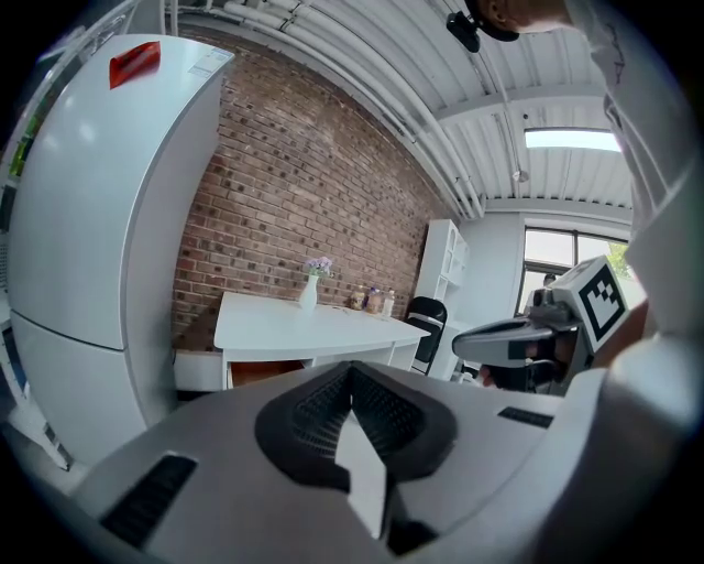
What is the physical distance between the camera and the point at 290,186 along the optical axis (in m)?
0.93

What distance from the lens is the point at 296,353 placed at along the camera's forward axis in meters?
0.54

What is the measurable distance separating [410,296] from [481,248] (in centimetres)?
167.8

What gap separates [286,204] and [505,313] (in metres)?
3.04

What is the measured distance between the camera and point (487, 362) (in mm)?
135

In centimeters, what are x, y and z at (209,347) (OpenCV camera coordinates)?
(-83.3, 40.1, 76.1)

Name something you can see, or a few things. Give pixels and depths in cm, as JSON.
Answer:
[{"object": "desk", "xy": [296, 329], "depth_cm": 61.3}]

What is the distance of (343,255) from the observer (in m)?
1.25

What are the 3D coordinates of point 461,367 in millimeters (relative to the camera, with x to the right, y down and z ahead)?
(1426, 1142, 1780)

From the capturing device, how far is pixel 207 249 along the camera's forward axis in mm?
710

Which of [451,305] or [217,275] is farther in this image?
[451,305]

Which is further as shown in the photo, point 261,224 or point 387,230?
point 387,230

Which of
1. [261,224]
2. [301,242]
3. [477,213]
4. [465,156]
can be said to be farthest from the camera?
[477,213]

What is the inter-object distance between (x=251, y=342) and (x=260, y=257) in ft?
2.03

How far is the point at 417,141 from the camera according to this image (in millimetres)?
1398

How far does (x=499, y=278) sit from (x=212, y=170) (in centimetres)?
342.6

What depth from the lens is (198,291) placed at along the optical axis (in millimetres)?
707

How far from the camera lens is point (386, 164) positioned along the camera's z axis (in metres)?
1.38
